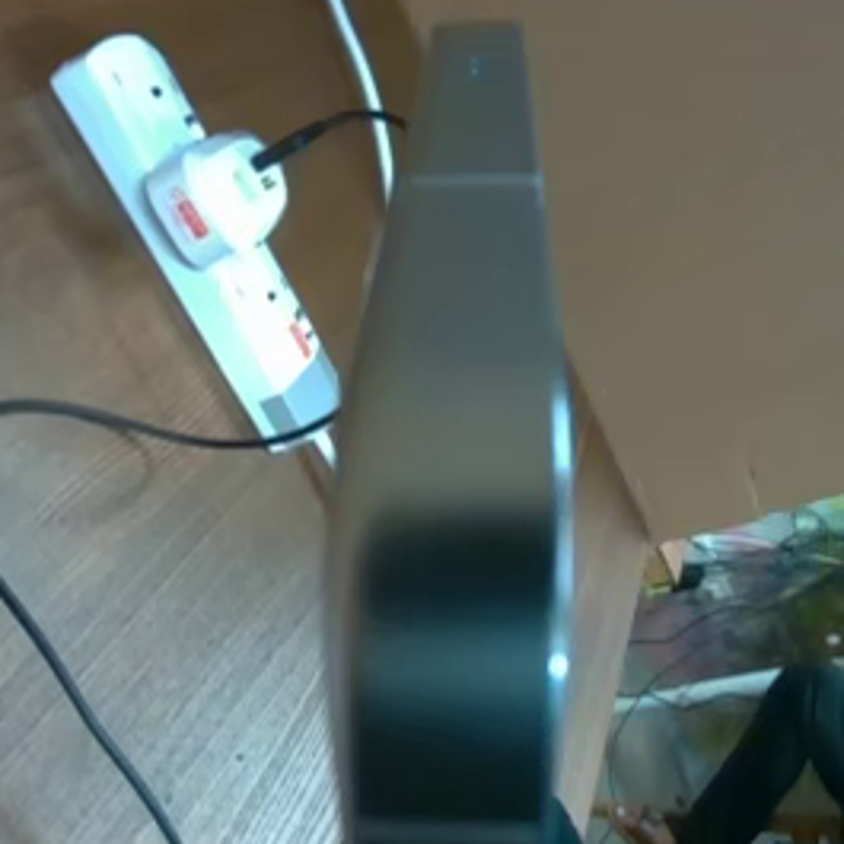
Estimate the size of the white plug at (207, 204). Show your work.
Real span ≈ 5.7 cm
Edges: (167, 228), (271, 166)
Span in pixels = √((271 − 167)² + (228 − 166)²) = 121 px
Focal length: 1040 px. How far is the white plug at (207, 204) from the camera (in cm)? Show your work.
Depth = focal length × real span / span in pixels = 1040 × 5.7 / 121 = 49.0 cm
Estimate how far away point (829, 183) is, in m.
0.789
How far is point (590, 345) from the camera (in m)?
0.909
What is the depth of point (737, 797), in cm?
182.5
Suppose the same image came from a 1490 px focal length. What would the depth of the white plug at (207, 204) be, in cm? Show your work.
Depth = focal length × real span / span in pixels = 1490 × 5.7 / 121 = 70.2 cm
